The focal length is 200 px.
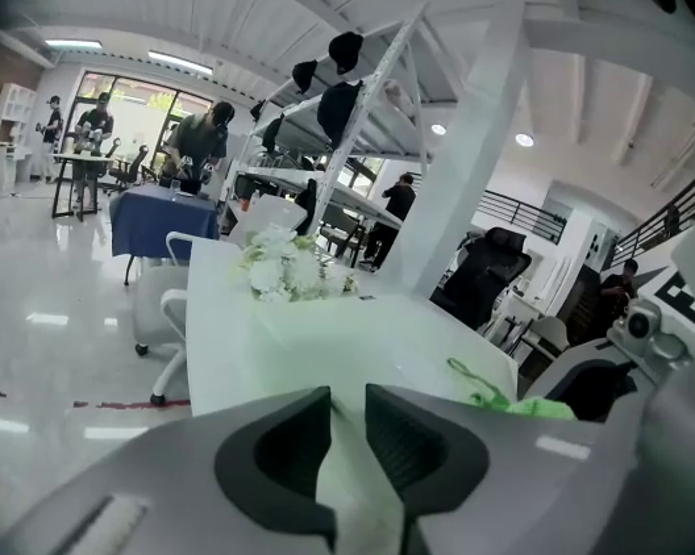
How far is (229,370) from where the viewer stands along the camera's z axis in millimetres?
147

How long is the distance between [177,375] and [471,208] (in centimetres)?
159.0

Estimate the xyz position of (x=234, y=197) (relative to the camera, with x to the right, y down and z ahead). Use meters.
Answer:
(-1.378, -0.996, 2.181)

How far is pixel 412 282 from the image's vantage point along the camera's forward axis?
858 millimetres

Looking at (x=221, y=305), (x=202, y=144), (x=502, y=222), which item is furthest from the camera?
(x=502, y=222)

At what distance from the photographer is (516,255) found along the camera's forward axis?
3.892ft

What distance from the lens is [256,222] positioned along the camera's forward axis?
807 millimetres

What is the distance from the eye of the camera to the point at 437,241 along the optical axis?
797mm

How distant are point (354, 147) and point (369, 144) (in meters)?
0.219

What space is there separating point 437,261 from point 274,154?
1.509 m

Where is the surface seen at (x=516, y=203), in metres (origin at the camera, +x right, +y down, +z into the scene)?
(5.191, -2.371, 4.865)

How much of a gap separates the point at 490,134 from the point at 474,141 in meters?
0.091

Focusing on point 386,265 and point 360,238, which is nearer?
point 386,265

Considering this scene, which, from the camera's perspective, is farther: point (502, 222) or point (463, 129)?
point (502, 222)

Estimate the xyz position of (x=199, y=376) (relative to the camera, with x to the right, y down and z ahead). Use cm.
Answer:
(-12.1, 8.0, 12.8)

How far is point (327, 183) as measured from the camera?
2.123ft

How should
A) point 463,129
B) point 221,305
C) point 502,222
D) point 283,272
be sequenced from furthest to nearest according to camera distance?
point 502,222 > point 463,129 > point 283,272 > point 221,305

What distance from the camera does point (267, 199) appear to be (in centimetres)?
87.8

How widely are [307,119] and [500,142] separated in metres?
1.120

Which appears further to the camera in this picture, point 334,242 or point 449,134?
point 334,242

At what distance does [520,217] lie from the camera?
479.3 cm

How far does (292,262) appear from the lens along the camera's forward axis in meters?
0.272

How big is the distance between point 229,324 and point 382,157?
1.418 metres
